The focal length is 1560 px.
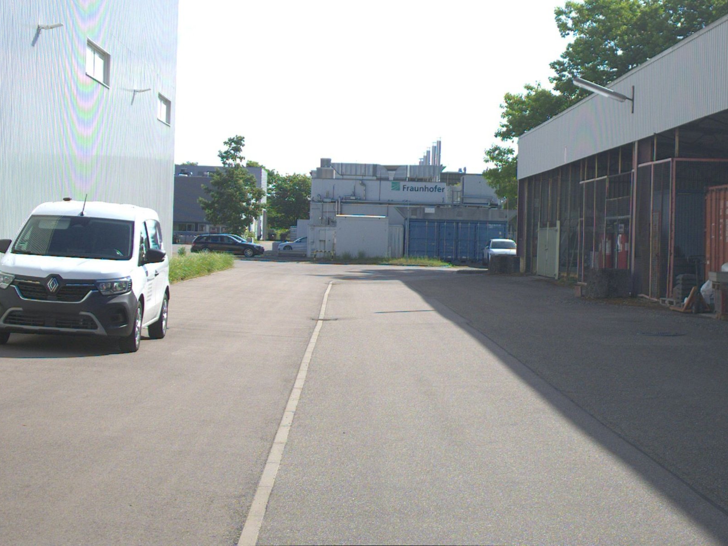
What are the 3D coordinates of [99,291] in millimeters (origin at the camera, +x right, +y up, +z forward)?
(-3083, -214, 18196)

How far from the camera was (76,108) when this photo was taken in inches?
1551

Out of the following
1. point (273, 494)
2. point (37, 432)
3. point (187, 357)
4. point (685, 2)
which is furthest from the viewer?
point (685, 2)

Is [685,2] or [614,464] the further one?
[685,2]

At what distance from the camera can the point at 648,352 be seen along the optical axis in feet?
66.0

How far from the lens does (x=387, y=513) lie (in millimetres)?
8834

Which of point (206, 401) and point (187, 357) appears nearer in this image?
point (206, 401)

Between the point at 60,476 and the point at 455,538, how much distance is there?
2875 mm

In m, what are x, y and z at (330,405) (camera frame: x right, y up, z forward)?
(-0.31, -1.21, 14.29)

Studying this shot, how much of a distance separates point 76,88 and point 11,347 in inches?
858

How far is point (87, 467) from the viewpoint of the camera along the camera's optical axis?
10131 mm

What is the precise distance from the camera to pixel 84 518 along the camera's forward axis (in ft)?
27.3

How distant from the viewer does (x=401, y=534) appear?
8192 millimetres

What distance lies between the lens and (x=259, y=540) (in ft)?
26.7

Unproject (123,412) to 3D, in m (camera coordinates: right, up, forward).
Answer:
(-2.00, -1.16, 13.01)

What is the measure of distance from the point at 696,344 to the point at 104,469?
44.2 ft

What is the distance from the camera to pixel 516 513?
8776mm

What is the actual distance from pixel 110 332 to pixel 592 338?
7.91 metres

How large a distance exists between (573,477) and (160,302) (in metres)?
10.4

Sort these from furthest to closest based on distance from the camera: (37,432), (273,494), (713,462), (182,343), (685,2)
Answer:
(685,2) > (182,343) > (37,432) > (713,462) > (273,494)

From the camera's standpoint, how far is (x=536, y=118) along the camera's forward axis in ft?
236

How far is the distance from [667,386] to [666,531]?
7.79 meters

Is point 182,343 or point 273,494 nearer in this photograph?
point 273,494
